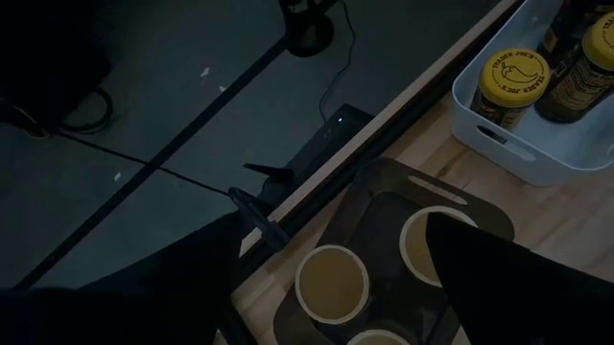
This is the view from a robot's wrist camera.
1. How far into the scene is the point at (218, 123), counting from the camera? In m, please.
1.54 meters
2. How distant is the point at (110, 65) from the point at (228, 202)? In m, please.
1.30 meters
3. I need to know: is the point at (254, 104) nearer the camera than the point at (110, 65) is?
yes
